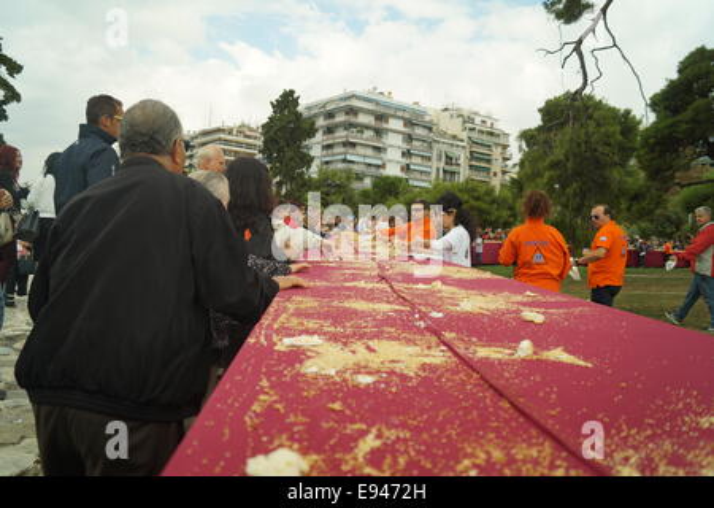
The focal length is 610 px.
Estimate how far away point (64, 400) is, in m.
1.61
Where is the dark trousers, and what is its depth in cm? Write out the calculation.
Location: (102, 443)
Edges: (37, 438), (175, 448)
Size in the image = sqrt((175 - 37)^2 + (448 - 438)^2) = 138 px
Actual size: about 36.9 cm
Distance from the camera = focal length * actual size / size in the image = 610 * 36.9 / 138 = 163.1 cm
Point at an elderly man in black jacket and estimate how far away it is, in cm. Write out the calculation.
Location: (130, 307)
Edges: (89, 472), (178, 119)
Size in the image = sqrt((178 - 89)^2 + (472 - 119)^2) = 364 px
Actual size: about 97.7 cm
Distance from the camera = focal length * actual size / size in the image = 610 * 97.7 / 364 = 163.7 cm
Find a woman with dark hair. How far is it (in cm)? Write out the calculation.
Location: (257, 245)
Edges: (210, 389), (259, 162)
Size in the image = sqrt((259 - 210)^2 + (389 - 162)^2) = 232 px
Actual size: about 99.3 cm
Distance from the camera = focal length * actual size / size in the image = 610 * 99.3 / 232 = 261.1 cm
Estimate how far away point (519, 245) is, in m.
3.94
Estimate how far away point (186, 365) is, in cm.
165.9
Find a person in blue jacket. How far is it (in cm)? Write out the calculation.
Location: (89, 151)
Edges: (57, 213), (116, 99)
Size in the image = sqrt((116 - 57)^2 + (213 - 99)^2) = 128 px
Actual size: about 62.5 cm
Distance from the camera = focal length * actual size / size in the image = 610 * 62.5 / 128 = 297.9 cm
